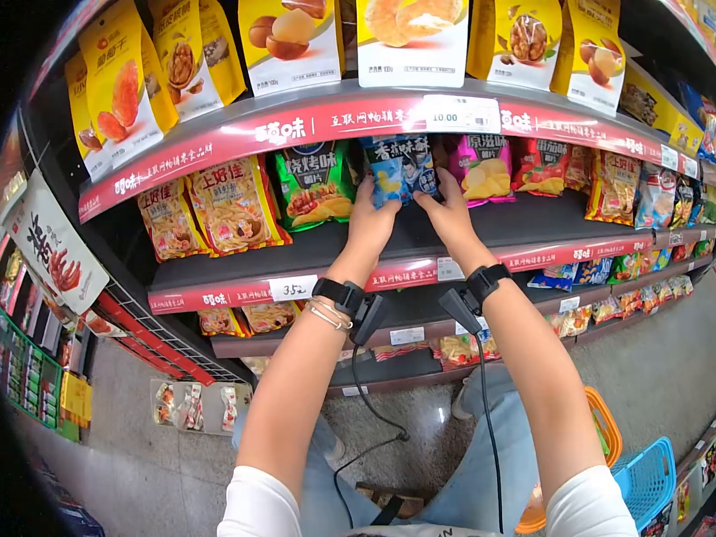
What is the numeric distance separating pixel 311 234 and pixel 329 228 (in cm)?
3.5

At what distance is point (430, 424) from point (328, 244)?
0.73 metres

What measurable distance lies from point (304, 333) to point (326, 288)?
0.06m

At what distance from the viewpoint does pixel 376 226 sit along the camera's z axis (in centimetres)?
32.9

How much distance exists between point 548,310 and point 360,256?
2.457 ft

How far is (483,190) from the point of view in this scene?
0.45 m

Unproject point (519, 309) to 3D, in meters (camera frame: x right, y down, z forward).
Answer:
(0.178, 0.047, 0.268)

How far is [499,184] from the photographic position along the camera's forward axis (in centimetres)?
44.4

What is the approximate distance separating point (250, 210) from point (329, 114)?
0.695 ft

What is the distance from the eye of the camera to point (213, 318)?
61.4cm

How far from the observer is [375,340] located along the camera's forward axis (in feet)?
2.07

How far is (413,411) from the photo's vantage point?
854 millimetres

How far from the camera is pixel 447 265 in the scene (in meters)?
0.42

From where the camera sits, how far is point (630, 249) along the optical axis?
1.330 feet

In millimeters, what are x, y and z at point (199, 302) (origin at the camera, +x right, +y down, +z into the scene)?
(-291, 60, 441)

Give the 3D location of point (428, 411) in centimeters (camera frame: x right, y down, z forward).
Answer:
(22.8, 49.8, 84.6)

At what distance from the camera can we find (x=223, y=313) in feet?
1.98
